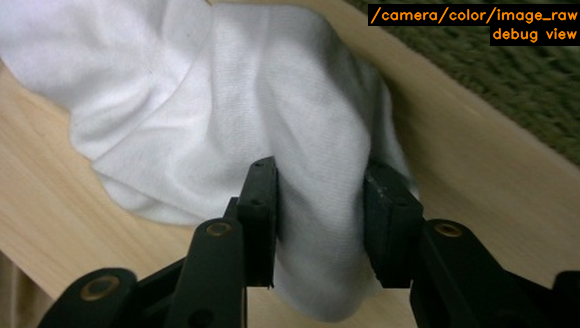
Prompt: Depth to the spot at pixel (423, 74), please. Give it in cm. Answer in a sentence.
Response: That's 12.0 cm.

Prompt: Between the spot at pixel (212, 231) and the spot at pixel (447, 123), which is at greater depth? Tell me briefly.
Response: the spot at pixel (447, 123)

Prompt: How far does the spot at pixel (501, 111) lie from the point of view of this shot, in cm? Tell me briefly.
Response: Roughly 11.5 cm from the viewpoint.

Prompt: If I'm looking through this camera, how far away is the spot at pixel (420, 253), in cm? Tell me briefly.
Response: Roughly 6.8 cm.

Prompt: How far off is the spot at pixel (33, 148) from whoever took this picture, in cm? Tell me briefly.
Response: Around 14.4 cm.

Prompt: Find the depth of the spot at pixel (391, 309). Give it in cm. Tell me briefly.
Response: 12.4 cm, roughly.

